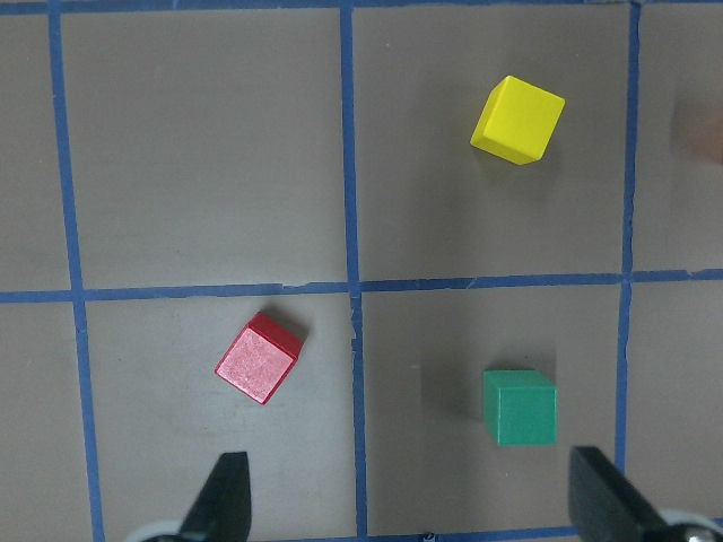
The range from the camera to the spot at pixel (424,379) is 469 millimetres.
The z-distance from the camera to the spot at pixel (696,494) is 490 millimetres.
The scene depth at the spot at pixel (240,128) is 440 millimetres.
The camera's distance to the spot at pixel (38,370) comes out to 458 millimetres.
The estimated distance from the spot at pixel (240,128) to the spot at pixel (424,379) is 270 millimetres.
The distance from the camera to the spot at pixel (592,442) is 480 millimetres.
